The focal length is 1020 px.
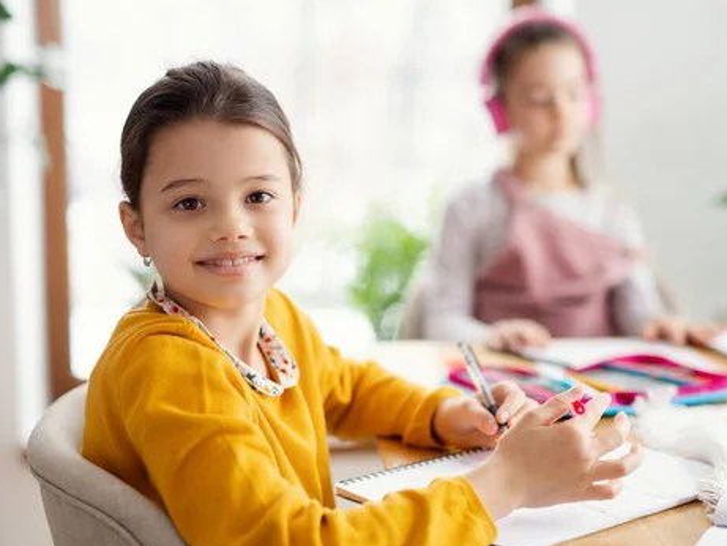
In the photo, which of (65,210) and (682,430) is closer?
(682,430)

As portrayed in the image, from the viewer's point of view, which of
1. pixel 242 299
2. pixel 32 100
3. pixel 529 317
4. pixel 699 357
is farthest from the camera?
pixel 32 100

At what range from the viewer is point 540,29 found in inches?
80.1

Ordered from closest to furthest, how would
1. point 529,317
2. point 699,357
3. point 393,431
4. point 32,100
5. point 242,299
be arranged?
1. point 242,299
2. point 393,431
3. point 699,357
4. point 529,317
5. point 32,100

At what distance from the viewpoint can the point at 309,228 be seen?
3.18 m

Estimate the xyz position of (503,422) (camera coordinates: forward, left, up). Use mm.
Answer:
(1035, -143, -152)

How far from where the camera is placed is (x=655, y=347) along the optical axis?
1.58m

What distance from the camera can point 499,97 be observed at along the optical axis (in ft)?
6.97

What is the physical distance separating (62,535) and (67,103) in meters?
2.43

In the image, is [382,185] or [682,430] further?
[382,185]

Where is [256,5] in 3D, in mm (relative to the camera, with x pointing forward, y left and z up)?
(3077, 322, 804)

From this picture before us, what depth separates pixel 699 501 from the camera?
90cm

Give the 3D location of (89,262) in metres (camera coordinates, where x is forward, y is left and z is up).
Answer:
(3.18, 0.84, 0.03)

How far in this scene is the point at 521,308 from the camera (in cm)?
206

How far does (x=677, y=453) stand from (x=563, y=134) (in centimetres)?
107

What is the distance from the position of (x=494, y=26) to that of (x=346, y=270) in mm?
890

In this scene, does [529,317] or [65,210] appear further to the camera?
[65,210]

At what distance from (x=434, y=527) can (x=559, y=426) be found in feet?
0.48

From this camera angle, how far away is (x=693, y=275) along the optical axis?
2.91m

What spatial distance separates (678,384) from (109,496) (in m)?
0.75

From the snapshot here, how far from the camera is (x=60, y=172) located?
3.10m

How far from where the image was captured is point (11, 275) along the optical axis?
9.41 ft

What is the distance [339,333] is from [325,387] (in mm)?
2054
